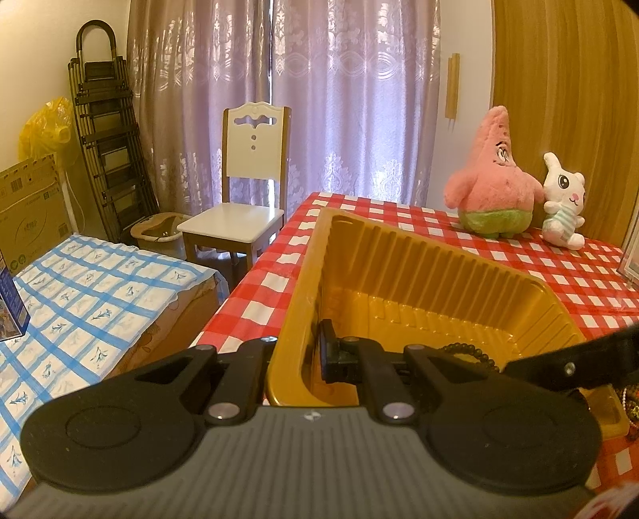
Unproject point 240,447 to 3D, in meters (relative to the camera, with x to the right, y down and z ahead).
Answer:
(-0.014, 0.038, 0.048)

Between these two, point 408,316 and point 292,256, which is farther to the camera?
point 292,256

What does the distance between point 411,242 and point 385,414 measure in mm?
226

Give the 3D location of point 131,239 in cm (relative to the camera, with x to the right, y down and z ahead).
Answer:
(-111.5, -8.0, 161.0)

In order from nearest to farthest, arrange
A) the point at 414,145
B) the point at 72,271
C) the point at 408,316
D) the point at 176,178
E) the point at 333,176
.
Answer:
1. the point at 408,316
2. the point at 72,271
3. the point at 414,145
4. the point at 333,176
5. the point at 176,178

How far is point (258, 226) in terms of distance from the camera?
1.341m

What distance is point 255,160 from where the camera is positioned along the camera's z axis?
1.449 meters

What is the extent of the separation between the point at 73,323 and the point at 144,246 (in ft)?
3.378

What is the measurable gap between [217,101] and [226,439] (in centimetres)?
170.5

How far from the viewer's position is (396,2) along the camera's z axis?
38.81 inches

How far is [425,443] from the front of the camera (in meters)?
0.047

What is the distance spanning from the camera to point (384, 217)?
541 millimetres

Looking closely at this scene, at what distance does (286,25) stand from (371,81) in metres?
0.530

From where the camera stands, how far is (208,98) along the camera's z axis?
4.745ft

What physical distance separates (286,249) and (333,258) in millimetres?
151

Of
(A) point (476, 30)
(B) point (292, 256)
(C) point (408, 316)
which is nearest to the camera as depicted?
(C) point (408, 316)

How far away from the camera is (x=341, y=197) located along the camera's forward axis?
24.61 inches

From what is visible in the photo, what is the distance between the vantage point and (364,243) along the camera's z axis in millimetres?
270

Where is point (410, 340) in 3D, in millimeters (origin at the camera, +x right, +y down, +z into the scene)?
(85, 75, 238)

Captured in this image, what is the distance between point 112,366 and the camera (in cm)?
51.5

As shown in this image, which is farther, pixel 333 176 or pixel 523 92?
pixel 333 176

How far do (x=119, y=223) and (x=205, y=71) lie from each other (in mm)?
1077

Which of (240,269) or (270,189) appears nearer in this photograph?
(240,269)
